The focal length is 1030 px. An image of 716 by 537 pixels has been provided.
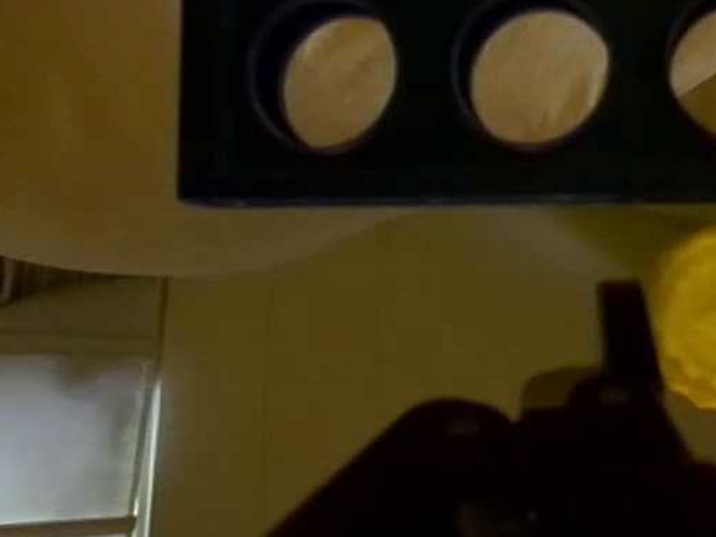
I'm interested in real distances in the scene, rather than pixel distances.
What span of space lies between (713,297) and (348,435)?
140.1 cm

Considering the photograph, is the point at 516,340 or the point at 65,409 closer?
the point at 65,409

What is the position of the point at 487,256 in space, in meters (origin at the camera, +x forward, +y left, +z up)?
(1.618, -0.205, 0.018)

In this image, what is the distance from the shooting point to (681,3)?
15.4 cm

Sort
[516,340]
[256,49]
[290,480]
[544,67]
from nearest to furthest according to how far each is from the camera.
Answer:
[256,49] → [544,67] → [290,480] → [516,340]

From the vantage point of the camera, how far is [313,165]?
0.570 feet

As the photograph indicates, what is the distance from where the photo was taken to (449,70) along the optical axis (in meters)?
0.167

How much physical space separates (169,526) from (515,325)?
59.0 cm

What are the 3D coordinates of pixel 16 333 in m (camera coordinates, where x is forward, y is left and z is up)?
(1.297, 0.385, -0.073)

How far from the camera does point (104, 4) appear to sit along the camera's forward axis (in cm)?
47.0

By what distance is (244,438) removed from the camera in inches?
57.68

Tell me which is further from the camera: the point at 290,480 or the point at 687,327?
the point at 290,480

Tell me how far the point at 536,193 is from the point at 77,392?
1238mm

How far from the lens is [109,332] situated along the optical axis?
136.6cm

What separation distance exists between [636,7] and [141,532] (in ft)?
4.309

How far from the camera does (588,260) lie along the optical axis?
1675 mm

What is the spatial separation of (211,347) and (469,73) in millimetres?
1306

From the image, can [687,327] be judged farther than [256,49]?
No

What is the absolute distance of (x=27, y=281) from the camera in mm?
1304

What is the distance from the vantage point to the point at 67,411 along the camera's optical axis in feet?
4.362

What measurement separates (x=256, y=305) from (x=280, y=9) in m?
1.317

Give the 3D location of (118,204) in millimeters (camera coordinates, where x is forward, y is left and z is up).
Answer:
(568, 121, 34)

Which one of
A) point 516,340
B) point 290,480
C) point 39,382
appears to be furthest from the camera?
point 516,340
